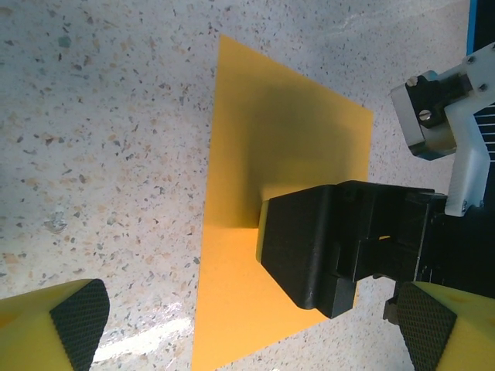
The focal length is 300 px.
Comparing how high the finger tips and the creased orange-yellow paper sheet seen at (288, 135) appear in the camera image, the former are lower.
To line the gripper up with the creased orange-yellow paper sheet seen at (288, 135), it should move 2.5 centimetres to the right and 0.7 centimetres up.
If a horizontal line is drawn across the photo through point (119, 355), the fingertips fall above it.
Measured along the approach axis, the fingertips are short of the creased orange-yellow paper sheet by 14.0 centimetres.
